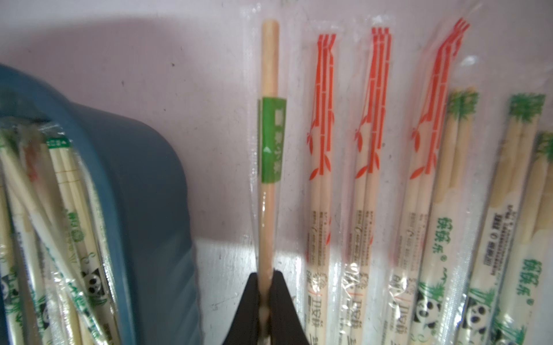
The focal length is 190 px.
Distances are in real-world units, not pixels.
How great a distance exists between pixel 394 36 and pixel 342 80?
32mm

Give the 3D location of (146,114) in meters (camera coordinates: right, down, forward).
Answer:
(-0.077, -0.034, 0.121)

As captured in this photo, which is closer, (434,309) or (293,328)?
(293,328)

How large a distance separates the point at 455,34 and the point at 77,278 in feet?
0.817

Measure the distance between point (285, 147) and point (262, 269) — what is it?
64 millimetres

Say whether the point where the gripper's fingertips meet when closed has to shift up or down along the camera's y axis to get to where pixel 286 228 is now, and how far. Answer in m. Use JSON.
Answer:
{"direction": "up", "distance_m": 0.019}

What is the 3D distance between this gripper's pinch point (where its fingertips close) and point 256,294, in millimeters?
19

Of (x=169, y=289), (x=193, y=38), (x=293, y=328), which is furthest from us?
(x=193, y=38)

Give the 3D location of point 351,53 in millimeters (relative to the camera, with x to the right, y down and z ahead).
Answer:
(44, -60, 104)

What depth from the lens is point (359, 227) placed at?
0.110 m

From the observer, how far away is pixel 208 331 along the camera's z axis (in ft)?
0.439

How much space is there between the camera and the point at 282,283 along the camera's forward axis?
0.083 metres

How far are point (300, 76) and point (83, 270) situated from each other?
17.3cm

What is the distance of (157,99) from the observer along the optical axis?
0.390 ft

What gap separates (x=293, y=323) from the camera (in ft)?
0.207

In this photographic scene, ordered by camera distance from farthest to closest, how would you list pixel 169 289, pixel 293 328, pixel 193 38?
pixel 193 38
pixel 169 289
pixel 293 328

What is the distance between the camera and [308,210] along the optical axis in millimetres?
115

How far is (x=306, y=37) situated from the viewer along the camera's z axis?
106mm

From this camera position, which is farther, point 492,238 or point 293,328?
point 492,238

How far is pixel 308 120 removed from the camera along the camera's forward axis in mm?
109

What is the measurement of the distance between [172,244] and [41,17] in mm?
161

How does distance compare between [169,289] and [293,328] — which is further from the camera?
[169,289]

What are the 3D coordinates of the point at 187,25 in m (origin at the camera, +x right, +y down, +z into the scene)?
(-0.047, -0.080, 0.113)

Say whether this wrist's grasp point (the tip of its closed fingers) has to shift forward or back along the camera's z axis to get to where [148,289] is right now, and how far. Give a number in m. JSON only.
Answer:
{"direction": "back", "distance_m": 0.020}

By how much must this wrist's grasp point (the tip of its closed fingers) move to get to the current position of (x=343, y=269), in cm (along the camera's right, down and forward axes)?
(4.4, 0.4, 2.1)

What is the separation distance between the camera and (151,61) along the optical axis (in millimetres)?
118

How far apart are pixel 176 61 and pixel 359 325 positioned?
0.185 m
